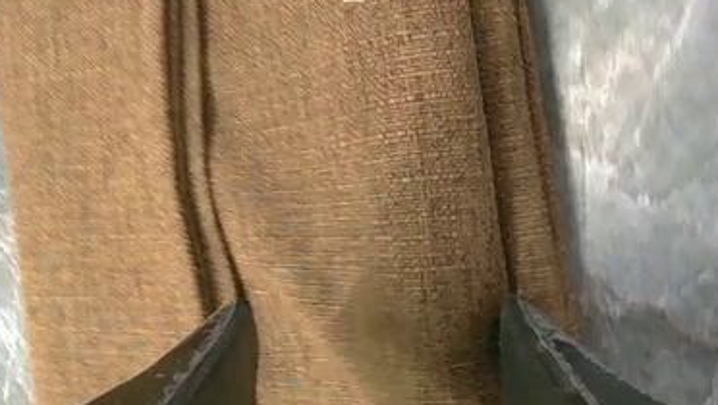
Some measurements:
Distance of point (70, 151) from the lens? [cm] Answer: Its depth is about 22 centimeters.
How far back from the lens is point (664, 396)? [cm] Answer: Approximately 14 centimeters.
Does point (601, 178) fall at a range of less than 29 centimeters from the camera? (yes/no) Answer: yes
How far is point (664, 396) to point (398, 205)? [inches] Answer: My estimate is 2 inches.
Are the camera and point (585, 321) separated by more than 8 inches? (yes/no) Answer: no
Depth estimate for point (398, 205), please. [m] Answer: 0.16 meters, roughly.
